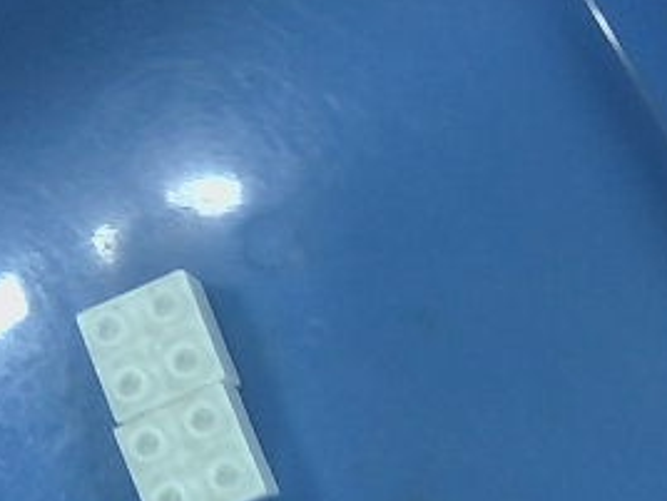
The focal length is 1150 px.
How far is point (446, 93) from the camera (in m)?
0.32
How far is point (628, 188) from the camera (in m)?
0.31
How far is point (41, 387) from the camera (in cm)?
32.7
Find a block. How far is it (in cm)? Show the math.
Pixel: (197, 464)
Opposite edges: (136, 483), (253, 435)
Apparent size = sqrt((253 - 136)**2 + (483 - 435)**2) = 126 px
True size ~ 3.4 cm
Distance from the camera = focal length * true size / apparent size = 1150 * 3.4 / 126 = 31.0 cm
